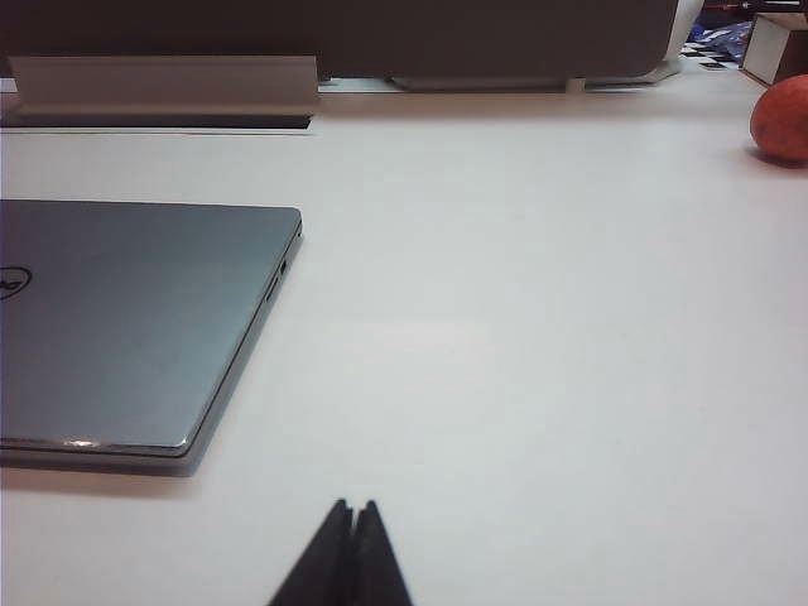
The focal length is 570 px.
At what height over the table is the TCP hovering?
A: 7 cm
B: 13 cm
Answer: B
